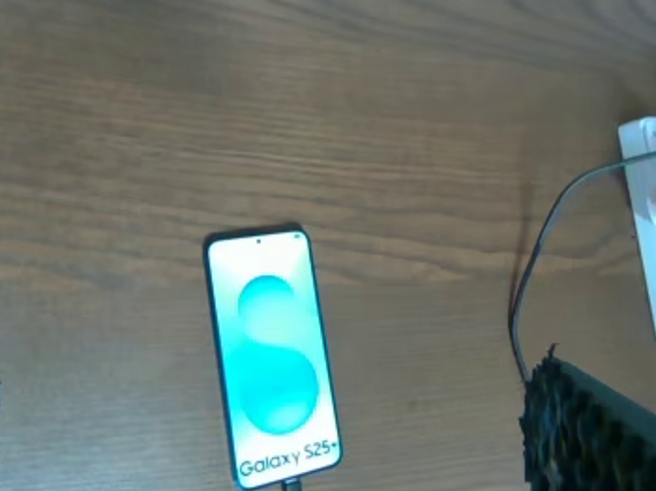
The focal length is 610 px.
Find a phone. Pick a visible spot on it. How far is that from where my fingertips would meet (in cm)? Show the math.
Where the fingertips would meet: pixel (259, 390), depth ≈ 9.5 cm
Phone: pixel (267, 315), depth ≈ 40.3 cm
Ahead = object depth - fingertip depth = 40.3 - 9.5 = 30.8 cm
Right of the fingertips ≈ 0.2 cm
Down from the fingertips ≈ 5.9 cm
Distance = sqrt(ahead^2 + right^2 + down^2) = sqrt(30.8^2 + 0.2^2 + 5.9^2) = 31.4 cm
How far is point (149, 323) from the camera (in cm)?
38.0
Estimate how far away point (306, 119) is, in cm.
45.6
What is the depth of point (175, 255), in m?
0.396
